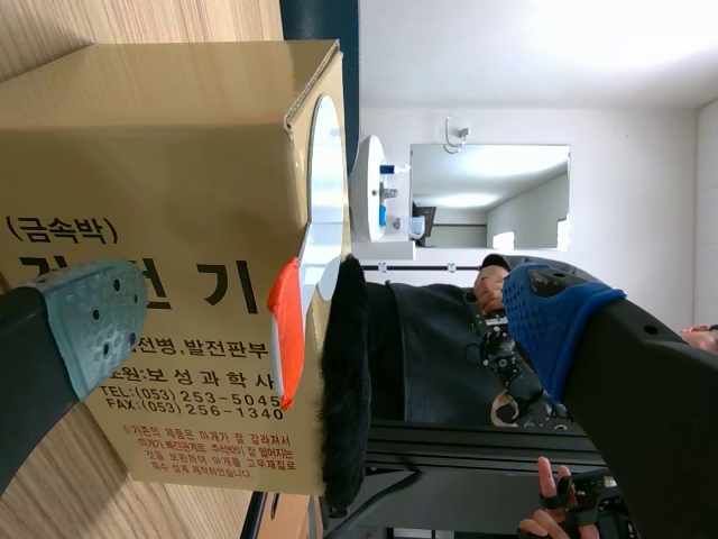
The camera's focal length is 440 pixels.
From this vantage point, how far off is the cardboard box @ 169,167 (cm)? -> approx. 11.1 cm
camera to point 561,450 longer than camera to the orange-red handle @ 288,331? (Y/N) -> Y
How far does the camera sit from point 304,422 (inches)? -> approx. 6.7 in
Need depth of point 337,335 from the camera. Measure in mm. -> approx. 161 mm
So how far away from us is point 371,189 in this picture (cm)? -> approx. 242.4 cm
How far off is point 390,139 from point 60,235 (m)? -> approx. 2.704 m
